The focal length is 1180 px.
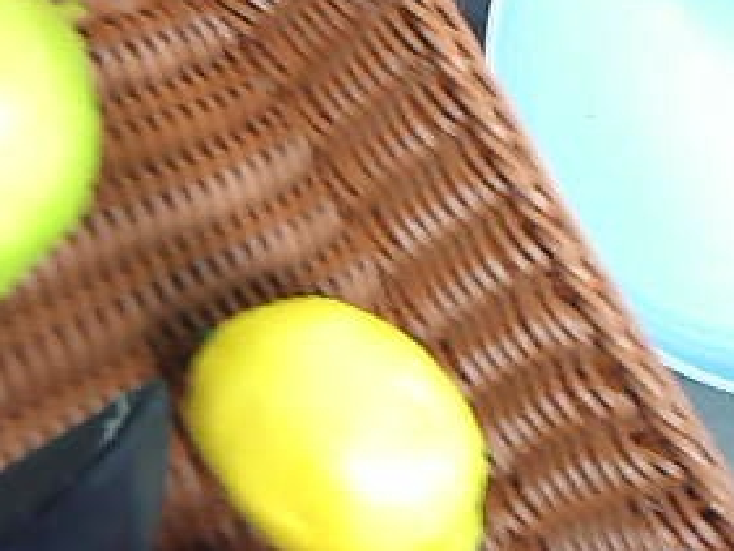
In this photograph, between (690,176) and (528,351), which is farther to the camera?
(690,176)

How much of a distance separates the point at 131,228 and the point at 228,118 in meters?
0.045

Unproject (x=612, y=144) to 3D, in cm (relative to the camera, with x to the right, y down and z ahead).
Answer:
(8.5, -4.5, 40.4)

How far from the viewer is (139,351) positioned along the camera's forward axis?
0.316 meters

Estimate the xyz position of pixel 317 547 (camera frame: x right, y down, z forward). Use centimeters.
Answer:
(-1.1, 6.0, 27.3)

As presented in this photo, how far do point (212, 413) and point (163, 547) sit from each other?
1.92 inches

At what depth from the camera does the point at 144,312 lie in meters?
0.319

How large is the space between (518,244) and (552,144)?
8.9 cm

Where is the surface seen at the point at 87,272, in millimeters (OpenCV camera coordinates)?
(-72, -1, 316)

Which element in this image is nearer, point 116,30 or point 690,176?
point 116,30

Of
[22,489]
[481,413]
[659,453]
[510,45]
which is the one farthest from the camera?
[510,45]

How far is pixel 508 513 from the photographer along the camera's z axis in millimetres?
340

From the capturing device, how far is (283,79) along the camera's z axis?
350mm

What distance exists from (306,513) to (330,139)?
119mm

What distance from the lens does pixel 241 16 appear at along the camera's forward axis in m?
0.355

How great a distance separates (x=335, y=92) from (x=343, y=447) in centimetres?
11.5

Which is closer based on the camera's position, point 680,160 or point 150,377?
point 150,377

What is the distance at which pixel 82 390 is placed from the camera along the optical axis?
12.10 inches

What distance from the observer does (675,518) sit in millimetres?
311

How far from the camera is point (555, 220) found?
1.021ft

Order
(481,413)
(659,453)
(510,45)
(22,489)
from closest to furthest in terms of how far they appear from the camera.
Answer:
1. (22,489)
2. (659,453)
3. (481,413)
4. (510,45)

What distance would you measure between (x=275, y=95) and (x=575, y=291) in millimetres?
109

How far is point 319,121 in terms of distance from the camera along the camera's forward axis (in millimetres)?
347
